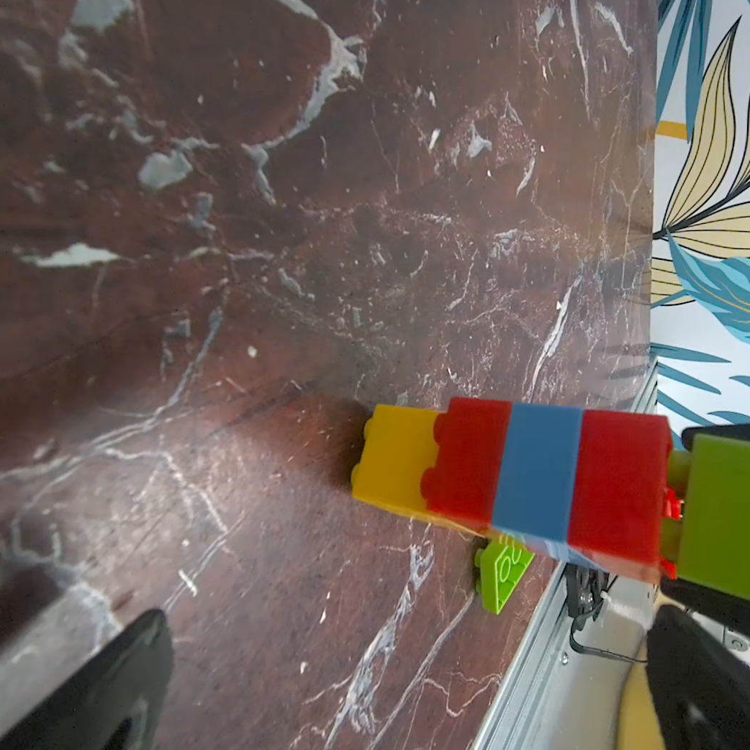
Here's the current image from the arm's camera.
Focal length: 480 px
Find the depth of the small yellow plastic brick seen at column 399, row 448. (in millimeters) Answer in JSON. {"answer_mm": 159}
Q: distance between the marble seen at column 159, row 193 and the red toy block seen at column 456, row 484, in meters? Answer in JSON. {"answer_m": 0.103}
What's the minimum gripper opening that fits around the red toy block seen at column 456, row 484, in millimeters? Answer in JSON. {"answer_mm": 19}
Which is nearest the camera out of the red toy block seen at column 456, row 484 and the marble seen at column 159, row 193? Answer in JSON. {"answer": "marble"}
